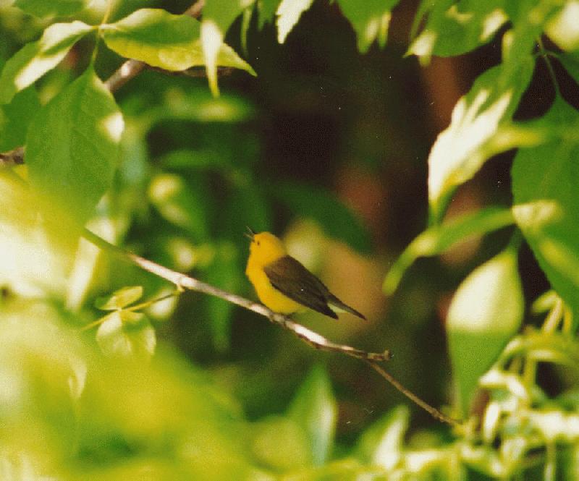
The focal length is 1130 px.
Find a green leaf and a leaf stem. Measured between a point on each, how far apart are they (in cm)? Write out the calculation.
Green leaf: at (483, 320), depth ≈ 84.9 cm
Leaf stem: at (548, 65), depth ≈ 97.2 cm
Offset in the image plane ≈ 22.4 cm
Depth offset = 97.2 − 84.9 = 12.3 cm
Total distance = √(offset in the image plane² + depth offset²) = √(22.4² + 12.3²) = 25.6 cm
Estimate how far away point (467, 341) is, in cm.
84.5
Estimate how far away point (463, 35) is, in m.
0.956
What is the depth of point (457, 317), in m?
0.852
